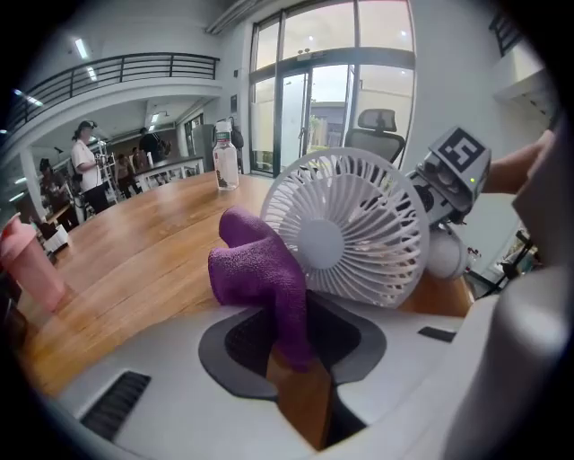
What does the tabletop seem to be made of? The tabletop seems to be made of wood.
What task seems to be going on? A gripper seems to be handling a purple object near a small fan on a table.
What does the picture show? A wide-angle view over a gripper shows a wooden table with a purple textured object, a small pale fan and a clear bottle, with people and large windows in the background.
Which one's nearer, the surface at (283,120) or the surface at (183,293)? the surface at (183,293)
How far would I have to move to get from the surface at (176,152) to the point at pixel (261,270) in a straight line? 223.3 inches
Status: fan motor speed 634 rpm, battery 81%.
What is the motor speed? The motor speed is 634 rpm.
Let me know the depth of the surface at (203,295). 5.0 inches
The surface at (193,199) closer than the point at pixel (261,270)? no
